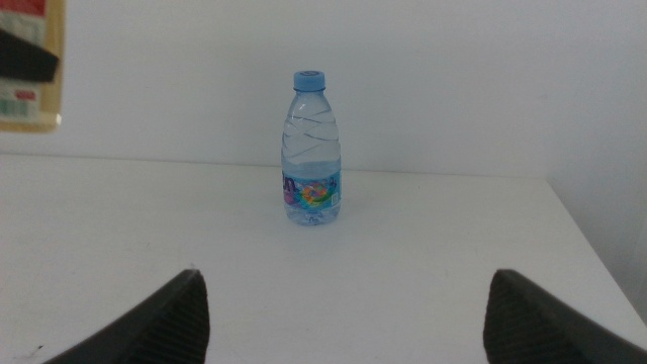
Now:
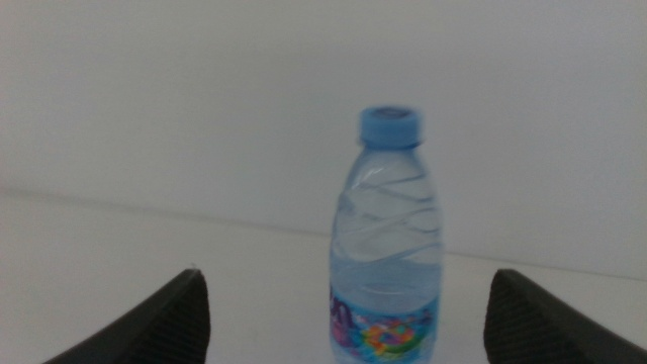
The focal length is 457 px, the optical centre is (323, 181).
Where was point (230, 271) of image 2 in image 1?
[219, 188]
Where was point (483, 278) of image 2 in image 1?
[373, 183]
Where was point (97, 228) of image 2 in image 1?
[122, 171]
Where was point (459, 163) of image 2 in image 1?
[355, 115]
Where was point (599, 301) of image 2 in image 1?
[437, 189]
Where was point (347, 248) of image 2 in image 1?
[291, 147]
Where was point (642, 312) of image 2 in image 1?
[459, 193]
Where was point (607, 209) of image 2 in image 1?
[438, 137]
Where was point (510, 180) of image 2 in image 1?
[385, 123]
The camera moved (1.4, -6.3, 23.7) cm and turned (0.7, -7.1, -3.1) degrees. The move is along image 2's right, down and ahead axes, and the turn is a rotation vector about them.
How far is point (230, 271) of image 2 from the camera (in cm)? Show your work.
Match in image 1: (219, 188)
Lens distortion: small
Corrected for the turn = (219, 188) rotated by (-0.7, 7.1, 3.1) degrees = (277, 189)
Parallax in y = 189 − 271 = -82 px
Pixels from centre = 189 − 181 = 8 px
Depth = (focal length × move down − pixels from centre × move ahead) ÷ parallax = (457 × (-6.3) − 8 × 23.7) ÷ (-82) = (-2879.1 − 189.6) ÷ (-82) = -3068.7 ÷ (-82) = 37.4 cm
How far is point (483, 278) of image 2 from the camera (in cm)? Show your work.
Match in image 1: (373, 183)
Lens distortion: small
Corrected for the turn = (373, 183) rotated by (-0.7, 7.1, 3.1) degrees = (431, 193)
Parallax in y = 193 − 278 = -85 px
Pixels from centre = 193 − 181 = 12 px
Depth = (focal length × move down − pixels from centre × move ahead) ÷ parallax = (457 × (-6.3) − 12 × 23.7) ÷ (-85) = (-2879.1 − 284.4) ÷ (-85) = -3163.5 ÷ (-85) = 37.2 cm
